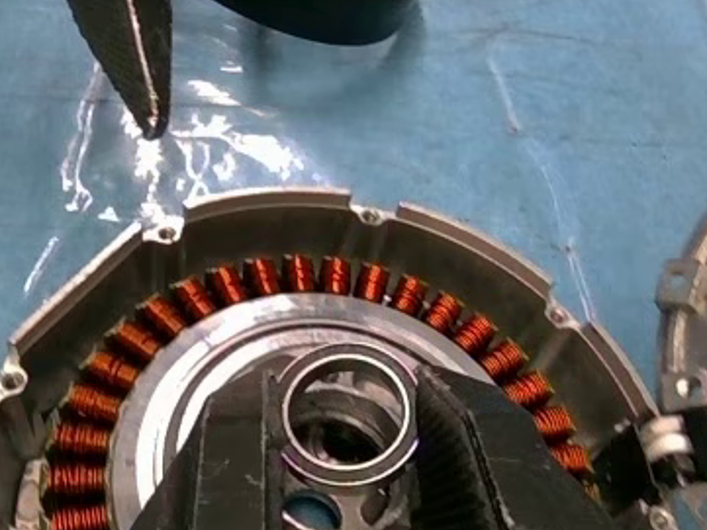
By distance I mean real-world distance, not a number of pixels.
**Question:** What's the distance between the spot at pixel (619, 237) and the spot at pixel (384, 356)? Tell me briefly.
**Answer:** ~104 millimeters

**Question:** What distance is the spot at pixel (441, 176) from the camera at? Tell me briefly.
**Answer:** The depth is 188 millimeters.

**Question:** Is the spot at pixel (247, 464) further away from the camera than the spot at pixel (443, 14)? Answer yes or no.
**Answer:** no

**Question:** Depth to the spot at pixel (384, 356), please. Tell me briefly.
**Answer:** Estimated at 99 millimeters.

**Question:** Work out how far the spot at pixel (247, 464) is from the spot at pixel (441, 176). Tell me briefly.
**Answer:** It comes to 124 millimeters.

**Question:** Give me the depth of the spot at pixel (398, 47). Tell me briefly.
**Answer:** That's 217 millimeters.

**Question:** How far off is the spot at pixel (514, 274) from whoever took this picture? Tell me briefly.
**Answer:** Close to 130 millimeters.

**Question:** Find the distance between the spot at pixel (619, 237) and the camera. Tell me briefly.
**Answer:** Roughly 185 millimeters.

